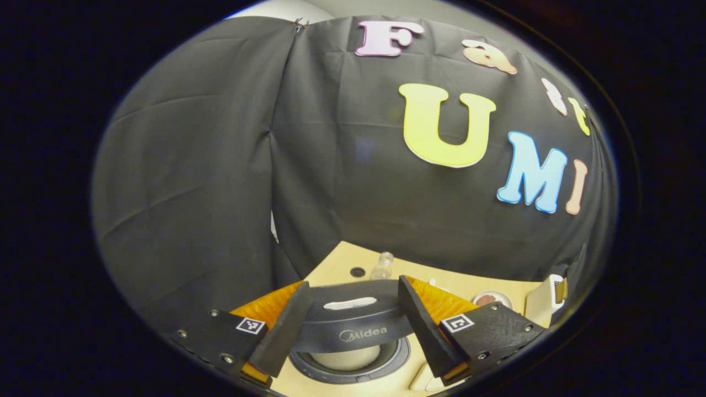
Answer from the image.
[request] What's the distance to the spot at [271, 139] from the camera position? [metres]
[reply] roughly 0.652 metres
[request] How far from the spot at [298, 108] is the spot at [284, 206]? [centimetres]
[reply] roughly 49.8 centimetres
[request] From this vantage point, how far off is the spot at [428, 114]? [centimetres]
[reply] roughly 48.1 centimetres
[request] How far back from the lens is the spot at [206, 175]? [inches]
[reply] roughly 18.0 inches
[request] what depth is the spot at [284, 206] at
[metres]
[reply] roughly 0.782 metres
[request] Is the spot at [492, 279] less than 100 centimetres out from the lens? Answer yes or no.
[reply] yes
